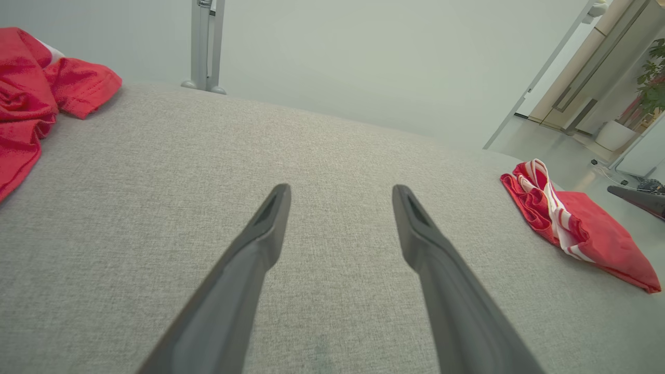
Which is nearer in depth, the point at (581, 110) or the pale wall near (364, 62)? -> The pale wall near (364, 62)
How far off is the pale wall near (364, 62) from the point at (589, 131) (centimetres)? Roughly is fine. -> Around 406 cm
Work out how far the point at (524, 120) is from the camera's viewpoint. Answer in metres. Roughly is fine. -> Around 3.00 m
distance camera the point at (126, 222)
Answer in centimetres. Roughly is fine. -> Around 16 cm
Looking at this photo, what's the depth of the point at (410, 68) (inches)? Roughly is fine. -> Around 27 in
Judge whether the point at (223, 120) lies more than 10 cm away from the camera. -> Yep
